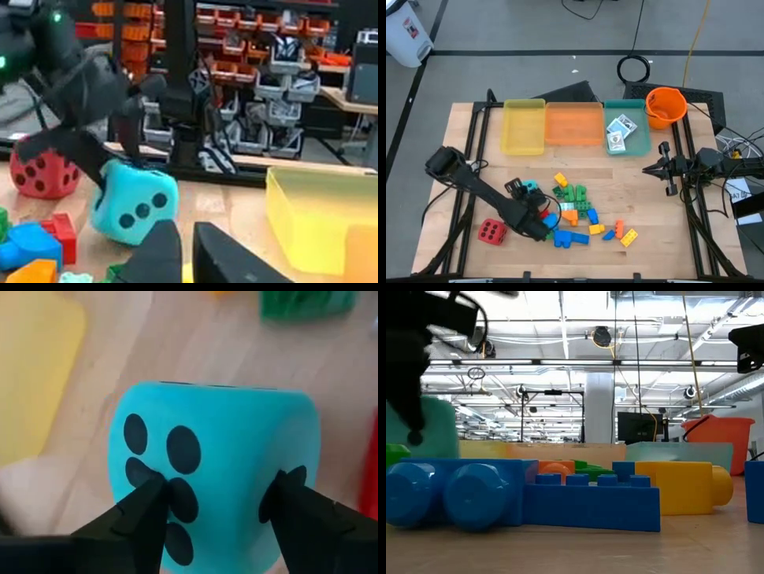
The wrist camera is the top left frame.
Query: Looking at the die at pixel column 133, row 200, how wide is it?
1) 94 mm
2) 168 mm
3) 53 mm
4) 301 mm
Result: 1)
